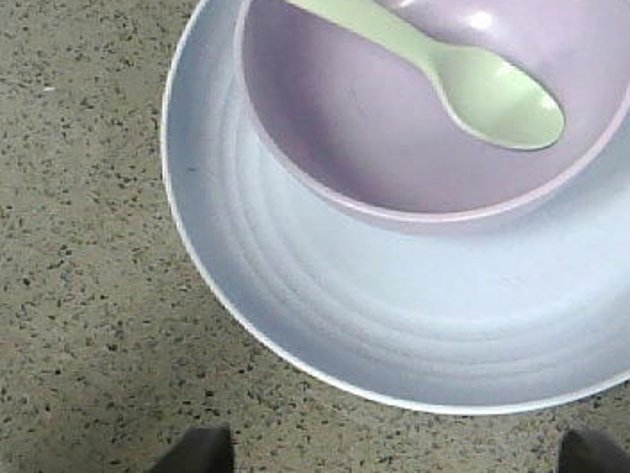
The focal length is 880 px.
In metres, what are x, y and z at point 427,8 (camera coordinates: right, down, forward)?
(0.045, -0.090, 0.350)

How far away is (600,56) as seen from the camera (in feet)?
1.00

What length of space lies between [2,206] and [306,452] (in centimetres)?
15.8

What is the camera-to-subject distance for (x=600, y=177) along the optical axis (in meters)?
0.32

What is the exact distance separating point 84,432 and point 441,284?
13.9 centimetres

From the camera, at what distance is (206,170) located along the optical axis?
334 mm

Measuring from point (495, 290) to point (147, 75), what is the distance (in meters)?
0.17

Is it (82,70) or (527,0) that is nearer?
(527,0)

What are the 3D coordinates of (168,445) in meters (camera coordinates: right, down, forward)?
(-0.052, 0.074, 0.317)

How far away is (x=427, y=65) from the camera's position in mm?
313

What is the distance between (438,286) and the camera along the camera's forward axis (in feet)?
1.04

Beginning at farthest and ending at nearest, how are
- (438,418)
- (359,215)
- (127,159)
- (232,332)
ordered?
(127,159) → (232,332) → (438,418) → (359,215)

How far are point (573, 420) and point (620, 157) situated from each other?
101 millimetres

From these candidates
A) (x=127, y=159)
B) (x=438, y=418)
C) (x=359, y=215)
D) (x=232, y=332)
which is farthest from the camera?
(x=127, y=159)

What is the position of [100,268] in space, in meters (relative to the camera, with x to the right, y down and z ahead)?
(-0.081, 0.013, 0.347)

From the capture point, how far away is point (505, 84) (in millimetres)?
324

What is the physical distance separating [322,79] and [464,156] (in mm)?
61

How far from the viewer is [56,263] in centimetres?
35.0

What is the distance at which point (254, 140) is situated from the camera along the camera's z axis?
0.35 meters

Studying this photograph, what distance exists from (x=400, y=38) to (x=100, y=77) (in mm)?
137

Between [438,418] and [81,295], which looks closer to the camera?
[438,418]

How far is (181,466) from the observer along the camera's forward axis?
0.335ft
